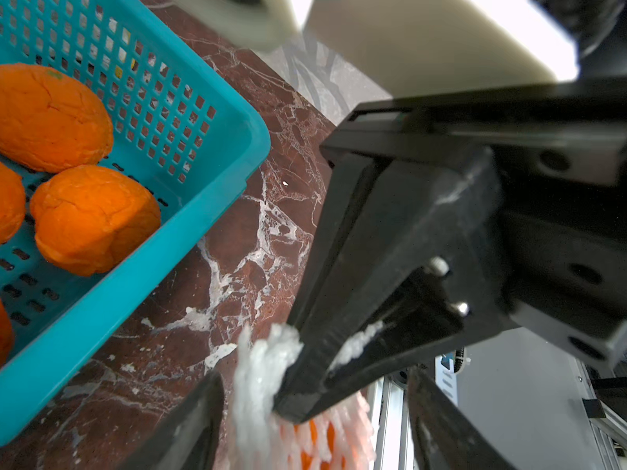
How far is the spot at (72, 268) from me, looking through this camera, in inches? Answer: 6.3 inches
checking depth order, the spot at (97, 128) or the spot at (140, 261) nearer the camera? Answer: The spot at (140, 261)
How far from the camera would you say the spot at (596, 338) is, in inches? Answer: 2.5 inches
